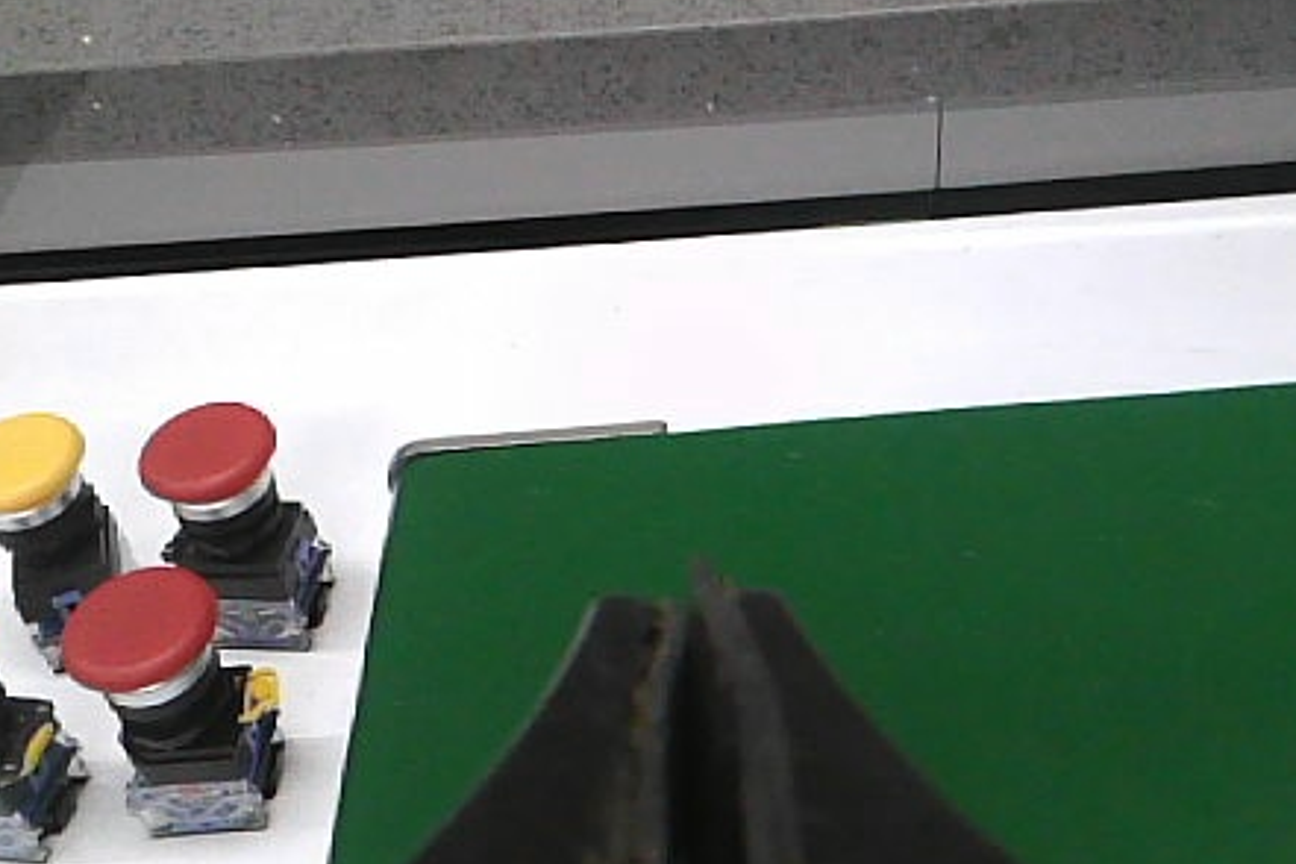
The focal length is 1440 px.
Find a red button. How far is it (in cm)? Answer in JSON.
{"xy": [210, 451], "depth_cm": 40.7}
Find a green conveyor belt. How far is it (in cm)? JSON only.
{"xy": [1235, 645], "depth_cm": 33.5}
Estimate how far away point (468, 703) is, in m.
0.342
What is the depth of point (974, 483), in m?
0.381
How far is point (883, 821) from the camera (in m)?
0.070
